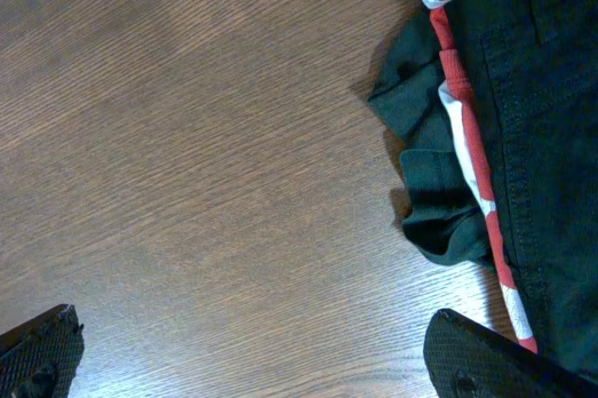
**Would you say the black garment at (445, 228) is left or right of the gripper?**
In this image, the black garment at (445, 228) sits on the gripper's right.

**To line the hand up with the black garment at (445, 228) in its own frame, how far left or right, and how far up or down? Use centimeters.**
The in-plane displacement from the gripper axis to the black garment at (445, 228) amounts to 12.3cm right and 5.0cm down.

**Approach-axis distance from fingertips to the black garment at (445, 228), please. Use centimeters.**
Along where the gripper points, the separation between its tips and the black garment at (445, 228) is 13.6cm.

